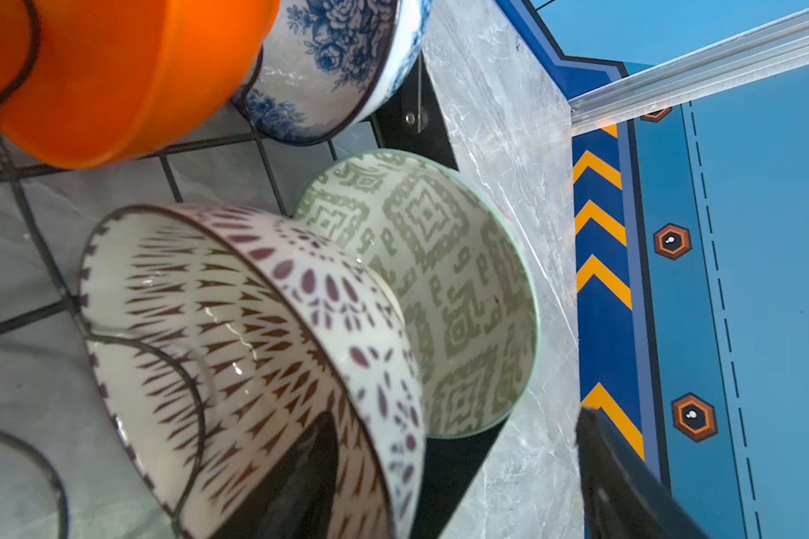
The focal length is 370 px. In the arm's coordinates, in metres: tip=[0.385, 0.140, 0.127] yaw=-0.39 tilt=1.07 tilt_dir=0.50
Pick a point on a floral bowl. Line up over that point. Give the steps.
Floral bowl: pixel (278, 322)
Spot straight below the gripper: (303, 396)
Error right in the picture ≈ -0.012 m
Error up in the picture ≈ 0.026 m
Picture right, in the arm's axes = (cos(yaw), sin(yaw)) = (cos(-0.39), sin(-0.39)) = (0.925, -0.380)
Picture up, in the arm's axes = (-sin(yaw), cos(yaw)) = (0.380, 0.925)
Move = error right × picture right + error up × picture up = -0.012 × (0.925, -0.380) + 0.026 × (0.380, 0.925) = (-0.001, 0.029) m
New position = tip + move = (0.385, 0.140) + (-0.001, 0.029) = (0.384, 0.169) m
Distance to move = √((-0.001)² + 0.029²) = 0.029 m
Lined up already (within 0.02 m)? 0.029 ≥ 0.02, so no
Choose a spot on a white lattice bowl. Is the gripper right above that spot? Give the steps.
White lattice bowl: pixel (391, 204)
Spot straight below the gripper: (303, 396)
Error right in the picture ≈ 0.034 m
Error up in the picture ≈ 0.080 m
Picture right, in the arm's axes = (cos(yaw), sin(yaw)) = (cos(-0.39), sin(-0.39)) = (0.925, -0.380)
Picture up, in the arm's axes = (-sin(yaw), cos(yaw)) = (0.380, 0.925)
Move = error right × picture right + error up × picture up = 0.034 × (0.925, -0.380) + 0.080 × (0.380, 0.925) = (0.062, 0.061) m
New position = tip + move = (0.385, 0.140) + (0.062, 0.061) = (0.447, 0.201) m
Distance to move = √(0.062² + 0.061²) = 0.087 m
Lined up (within 0.02 m)? 0.087 ≥ 0.02, so no
